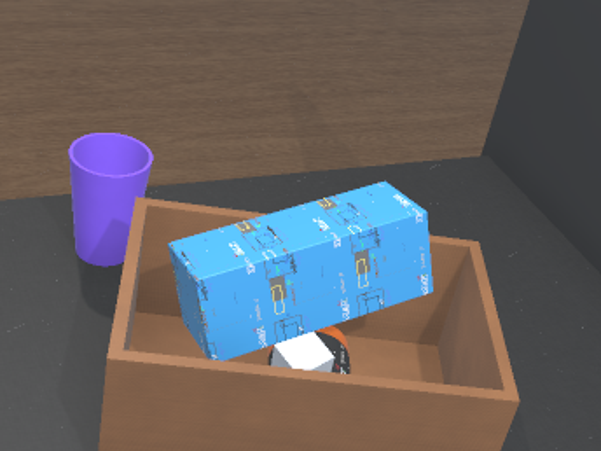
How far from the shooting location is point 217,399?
786 millimetres

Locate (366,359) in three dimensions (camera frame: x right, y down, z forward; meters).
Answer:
(0.059, 0.121, 0.983)

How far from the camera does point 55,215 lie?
3.556 feet

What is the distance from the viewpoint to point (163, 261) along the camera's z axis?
37.45 inches

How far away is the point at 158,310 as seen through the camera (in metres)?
0.983

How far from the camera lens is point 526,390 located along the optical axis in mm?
990

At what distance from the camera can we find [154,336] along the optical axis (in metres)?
0.961

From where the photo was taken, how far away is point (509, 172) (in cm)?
129.7

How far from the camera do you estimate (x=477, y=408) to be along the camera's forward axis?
79.8cm

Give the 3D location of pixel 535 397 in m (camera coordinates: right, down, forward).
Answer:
(0.215, 0.157, 0.984)

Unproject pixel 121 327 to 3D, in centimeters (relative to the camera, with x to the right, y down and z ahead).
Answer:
(-12.8, 7.3, 78.9)

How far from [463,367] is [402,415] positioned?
0.441 feet

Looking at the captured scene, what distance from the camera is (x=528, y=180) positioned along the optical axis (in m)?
1.264
